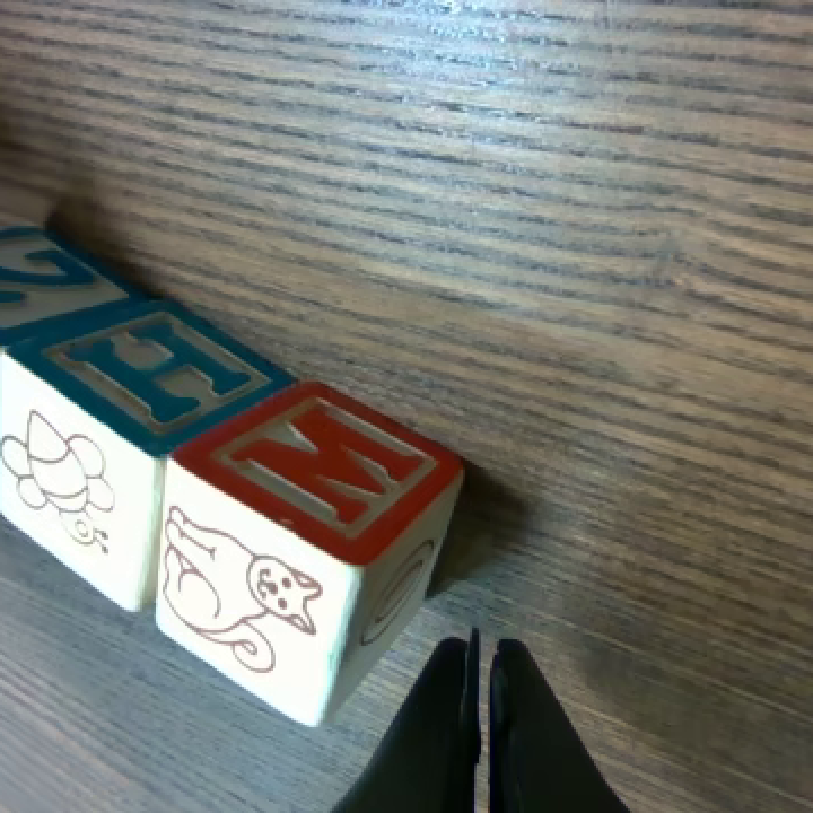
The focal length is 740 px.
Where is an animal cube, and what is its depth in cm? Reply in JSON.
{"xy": [312, 488], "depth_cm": 9.2}
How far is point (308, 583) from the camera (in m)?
0.086
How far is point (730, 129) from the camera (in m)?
0.078
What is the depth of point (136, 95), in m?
0.110
